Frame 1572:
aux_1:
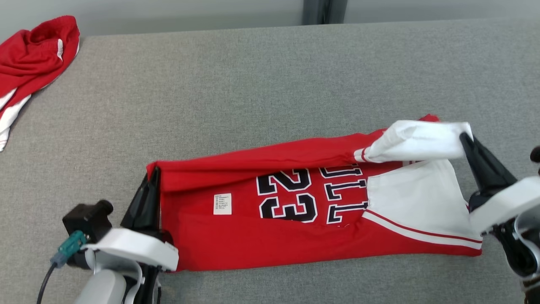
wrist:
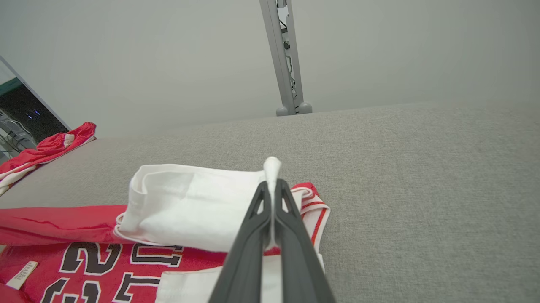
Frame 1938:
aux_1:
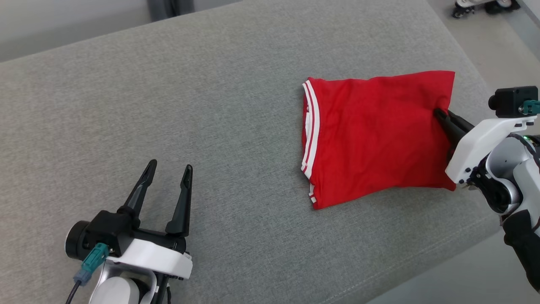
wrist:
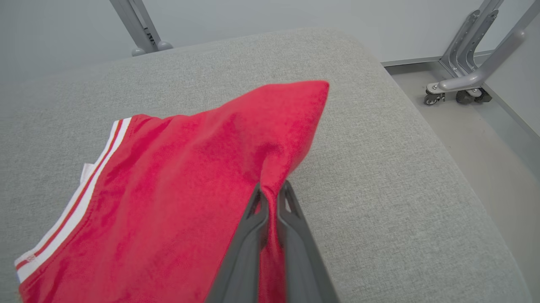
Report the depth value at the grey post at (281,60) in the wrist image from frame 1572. Approximately 56.5 cm.
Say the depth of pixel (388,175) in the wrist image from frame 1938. Its depth is about 19.0 cm.
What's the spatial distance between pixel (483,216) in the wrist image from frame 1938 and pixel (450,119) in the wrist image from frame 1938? That's roughly 72.5 cm.
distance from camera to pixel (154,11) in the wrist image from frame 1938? I'd estimate 50.0 cm.
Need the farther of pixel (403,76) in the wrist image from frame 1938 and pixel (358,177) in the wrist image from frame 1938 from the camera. Pixel (403,76) in the wrist image from frame 1938 sits farther back.
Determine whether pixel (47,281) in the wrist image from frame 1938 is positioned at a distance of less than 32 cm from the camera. yep
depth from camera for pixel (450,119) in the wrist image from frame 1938 I'd estimate 70.0 cm.
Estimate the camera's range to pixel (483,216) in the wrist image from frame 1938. That's 16.7 cm.
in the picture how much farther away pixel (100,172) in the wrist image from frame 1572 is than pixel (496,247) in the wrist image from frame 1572 Close to 20.4 cm.
